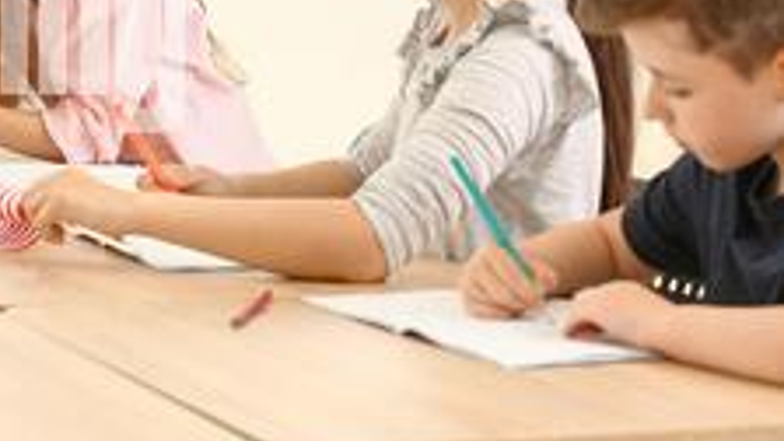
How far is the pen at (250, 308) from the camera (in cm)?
329.9
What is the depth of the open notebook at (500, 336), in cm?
316.0
